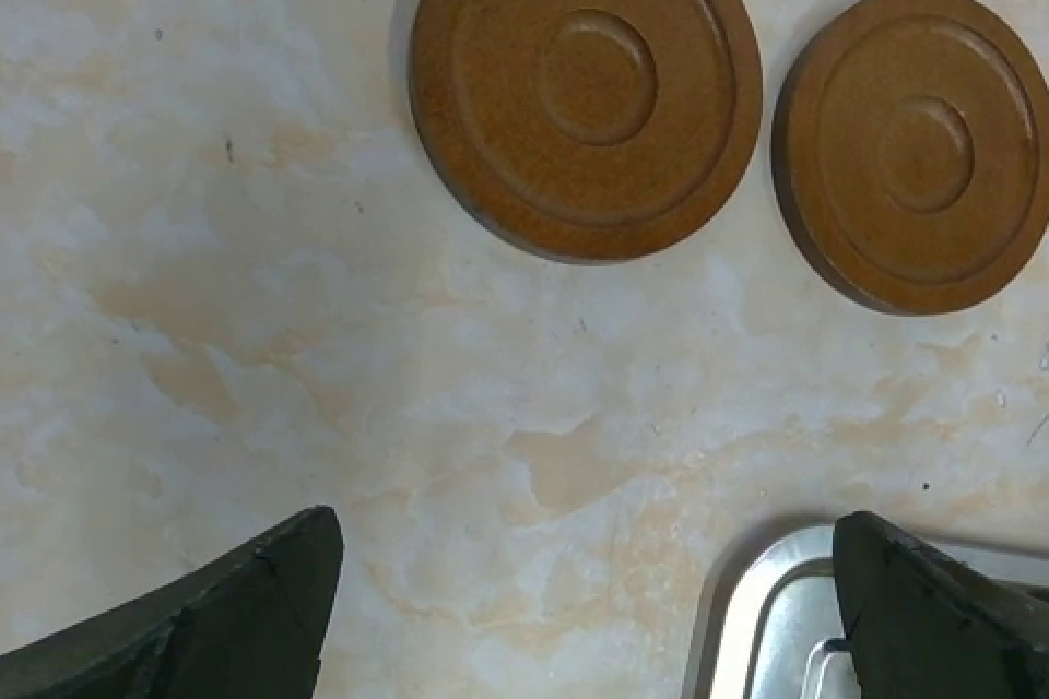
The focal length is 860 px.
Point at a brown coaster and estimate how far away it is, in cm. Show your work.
Position in the image: (586, 90)
Endpoints: (411, 80), (761, 80)
Size in the image = 761 - 411 = 350 px
Real size ≈ 10.8 cm
Distance = focal length × real size / size in the image = 860 × 10.8 / 350 = 26.5 cm
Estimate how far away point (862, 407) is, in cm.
29.9
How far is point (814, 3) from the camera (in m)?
0.284
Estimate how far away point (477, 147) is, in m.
0.247
